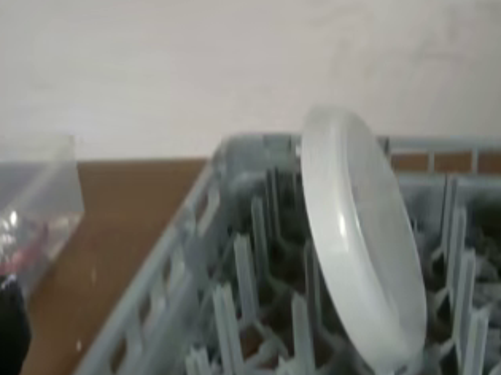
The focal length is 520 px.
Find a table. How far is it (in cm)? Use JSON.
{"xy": [126, 224], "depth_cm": 57.9}
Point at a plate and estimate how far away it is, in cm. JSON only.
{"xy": [360, 234], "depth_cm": 28.5}
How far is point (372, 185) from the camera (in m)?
0.36
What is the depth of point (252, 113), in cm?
67.7
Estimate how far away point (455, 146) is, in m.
0.48
